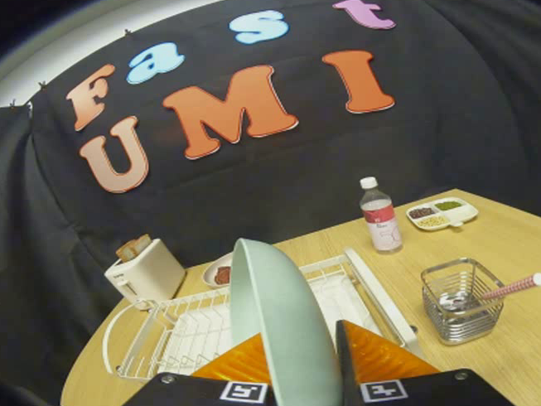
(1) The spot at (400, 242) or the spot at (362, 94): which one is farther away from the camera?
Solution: the spot at (362, 94)
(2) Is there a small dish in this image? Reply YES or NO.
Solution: YES
